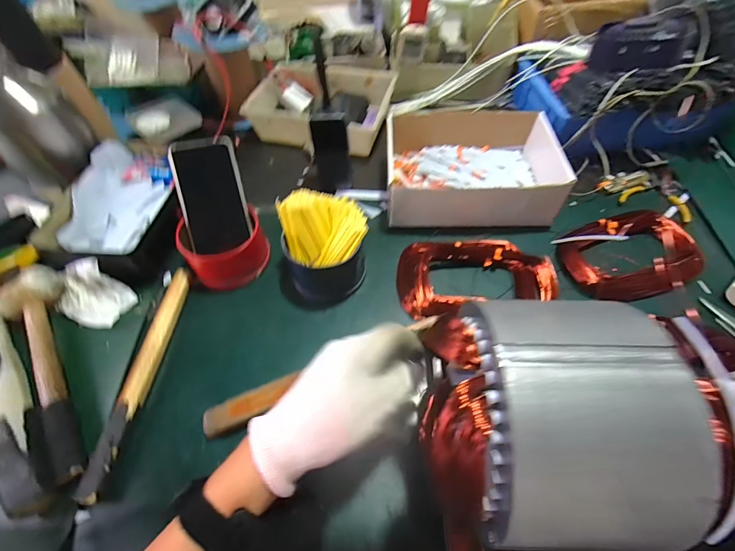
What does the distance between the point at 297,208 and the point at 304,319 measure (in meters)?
0.14

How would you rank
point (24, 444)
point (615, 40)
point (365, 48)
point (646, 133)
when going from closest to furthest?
point (24, 444) → point (615, 40) → point (646, 133) → point (365, 48)

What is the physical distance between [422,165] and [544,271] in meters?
0.25

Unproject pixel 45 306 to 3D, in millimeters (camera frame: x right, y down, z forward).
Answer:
(-403, 39, 437)

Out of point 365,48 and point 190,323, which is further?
point 365,48

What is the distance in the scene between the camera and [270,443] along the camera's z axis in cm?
23.2

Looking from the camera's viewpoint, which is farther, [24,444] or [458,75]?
[458,75]

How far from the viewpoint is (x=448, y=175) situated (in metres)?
0.56

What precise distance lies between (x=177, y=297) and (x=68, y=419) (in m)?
0.16

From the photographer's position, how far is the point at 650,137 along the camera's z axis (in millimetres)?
610

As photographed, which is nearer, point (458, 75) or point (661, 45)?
point (661, 45)

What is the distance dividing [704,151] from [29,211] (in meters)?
1.09

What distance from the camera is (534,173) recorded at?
1.841 feet

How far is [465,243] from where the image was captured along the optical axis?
0.47 meters

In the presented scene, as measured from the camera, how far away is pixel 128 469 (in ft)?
1.14

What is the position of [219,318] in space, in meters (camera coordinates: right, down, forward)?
(-0.192, 0.055, 0.452)

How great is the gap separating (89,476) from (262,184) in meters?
0.45

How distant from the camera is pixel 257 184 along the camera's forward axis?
0.60m

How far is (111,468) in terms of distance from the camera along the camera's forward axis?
342 millimetres

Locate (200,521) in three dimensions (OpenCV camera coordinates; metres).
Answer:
(-0.104, 0.154, 0.219)

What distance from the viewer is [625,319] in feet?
0.74

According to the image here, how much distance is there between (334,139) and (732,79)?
0.58 meters

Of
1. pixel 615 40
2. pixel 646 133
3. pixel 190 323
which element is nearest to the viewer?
pixel 190 323
